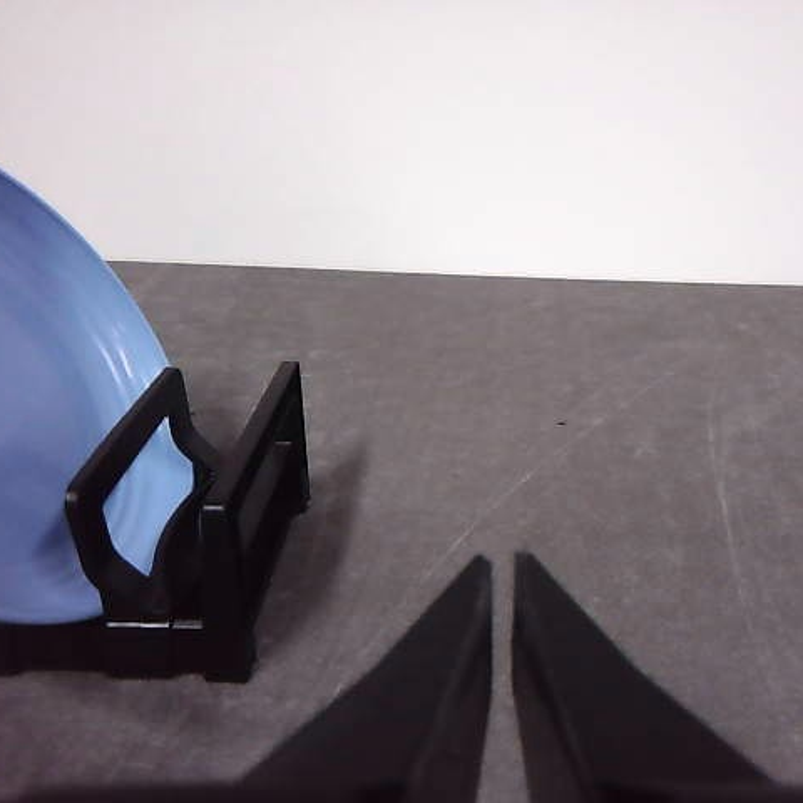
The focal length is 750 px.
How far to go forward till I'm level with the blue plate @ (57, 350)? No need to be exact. 23 cm
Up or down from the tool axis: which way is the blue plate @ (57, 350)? down
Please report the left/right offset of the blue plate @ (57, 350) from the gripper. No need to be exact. left 20 cm
